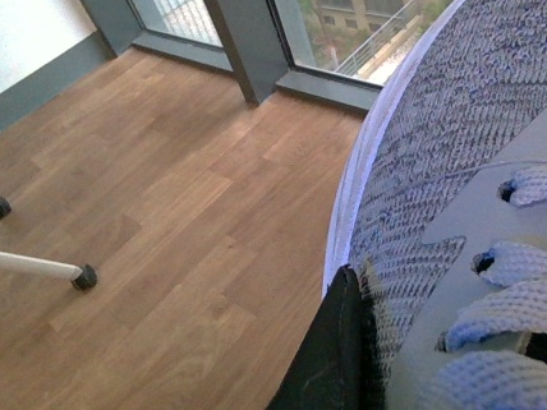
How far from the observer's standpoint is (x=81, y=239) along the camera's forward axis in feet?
3.96

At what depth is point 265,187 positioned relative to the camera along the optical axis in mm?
1161

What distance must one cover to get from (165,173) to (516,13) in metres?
1.24

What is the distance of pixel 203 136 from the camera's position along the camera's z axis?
4.524 ft

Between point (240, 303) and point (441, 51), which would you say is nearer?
point (441, 51)

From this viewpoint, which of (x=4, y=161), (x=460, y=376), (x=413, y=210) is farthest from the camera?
(x=4, y=161)

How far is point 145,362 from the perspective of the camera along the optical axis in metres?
0.92

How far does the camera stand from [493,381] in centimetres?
6.1

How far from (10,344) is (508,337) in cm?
115.1

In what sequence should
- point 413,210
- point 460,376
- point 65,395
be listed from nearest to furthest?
point 460,376
point 413,210
point 65,395

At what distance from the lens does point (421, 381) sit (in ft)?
0.23

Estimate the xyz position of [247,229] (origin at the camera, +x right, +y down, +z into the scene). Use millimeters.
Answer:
(-53, 50, 1079)

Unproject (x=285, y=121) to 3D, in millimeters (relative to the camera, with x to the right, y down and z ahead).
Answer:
(33, -217, 1321)

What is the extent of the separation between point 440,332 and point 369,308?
0.01 metres

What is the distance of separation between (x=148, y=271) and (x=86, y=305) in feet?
0.45

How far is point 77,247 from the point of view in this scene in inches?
46.93

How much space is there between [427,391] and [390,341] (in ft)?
0.04

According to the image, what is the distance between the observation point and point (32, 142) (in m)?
1.62

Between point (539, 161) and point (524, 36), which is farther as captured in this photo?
point (524, 36)

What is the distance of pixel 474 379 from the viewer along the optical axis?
63mm

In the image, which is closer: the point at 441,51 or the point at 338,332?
the point at 338,332

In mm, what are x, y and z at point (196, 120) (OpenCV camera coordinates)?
(-215, -238, 1447)

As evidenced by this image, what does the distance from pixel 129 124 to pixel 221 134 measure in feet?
1.11
